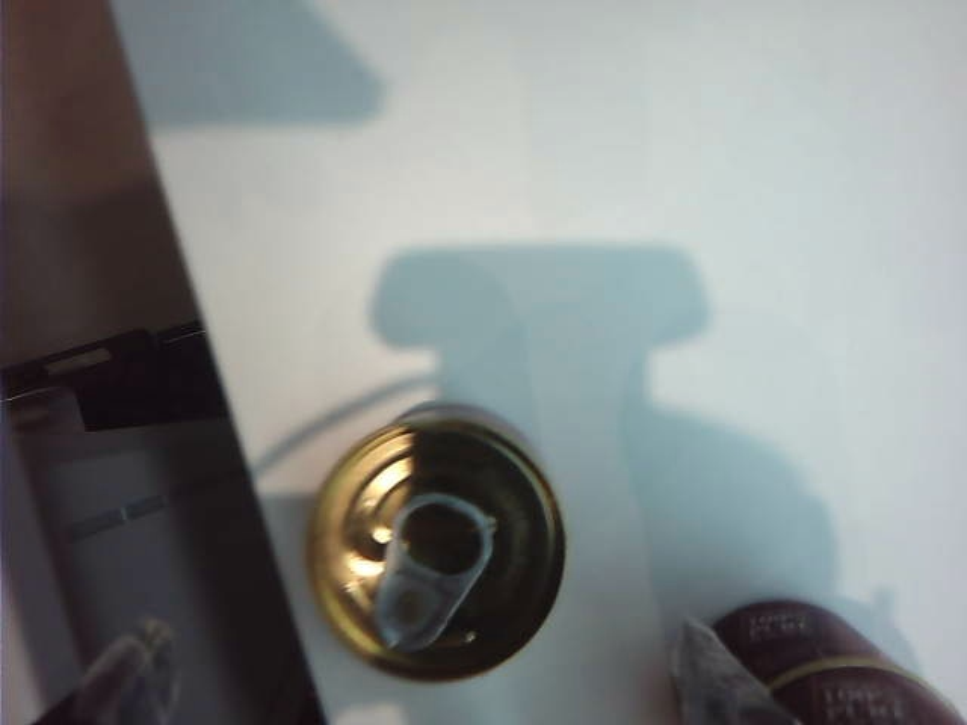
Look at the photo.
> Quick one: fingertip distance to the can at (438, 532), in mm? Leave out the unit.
46
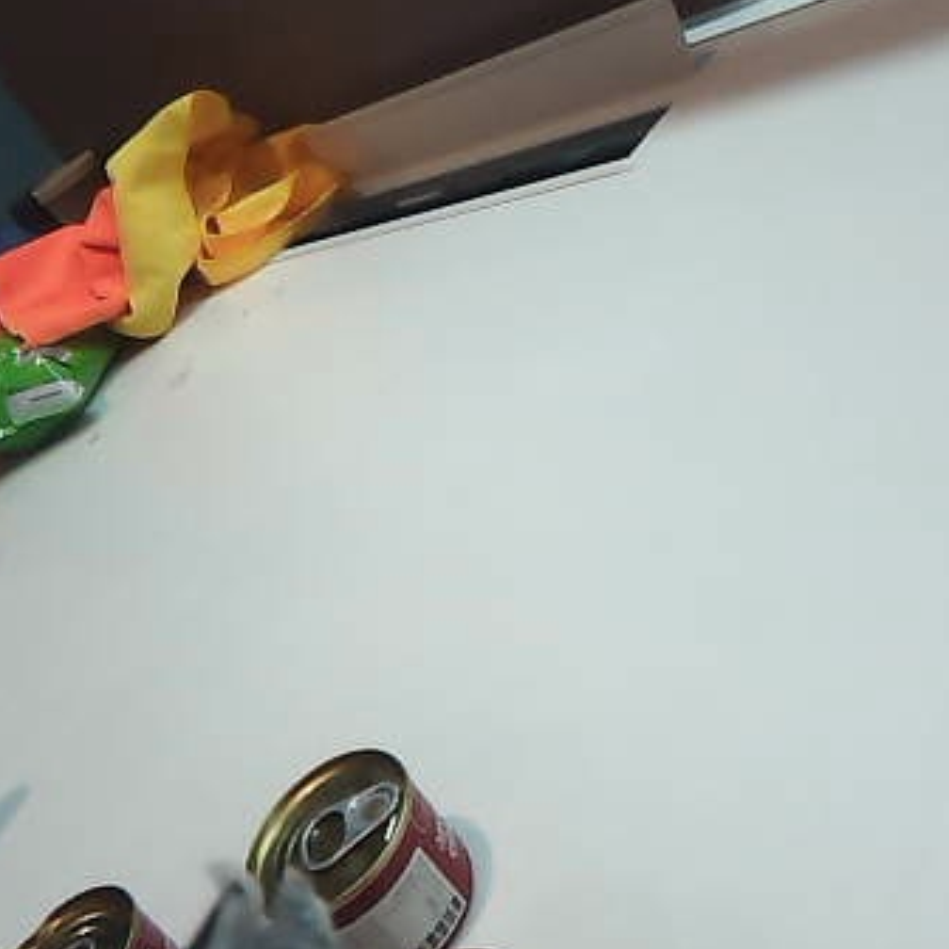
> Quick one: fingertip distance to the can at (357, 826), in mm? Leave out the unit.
268
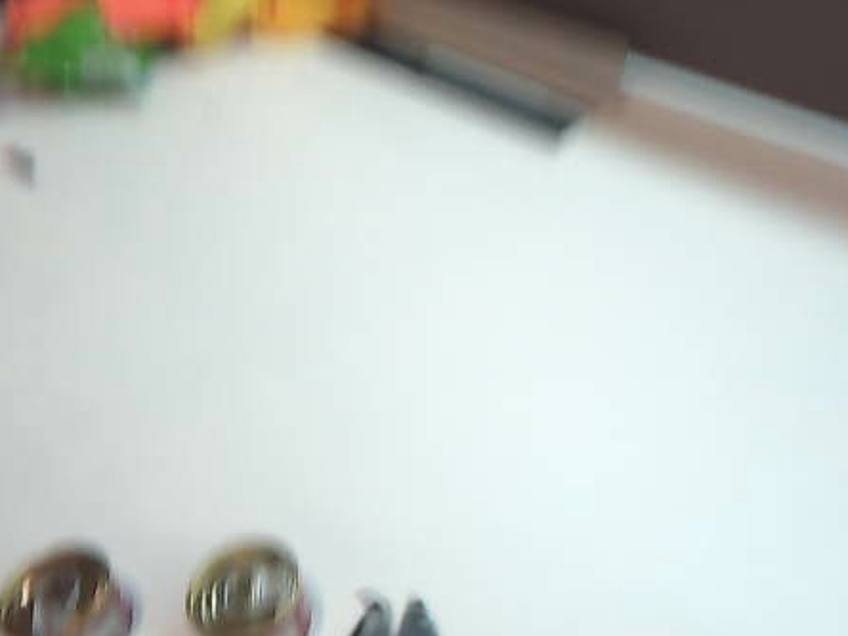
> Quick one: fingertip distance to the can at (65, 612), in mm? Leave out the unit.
395
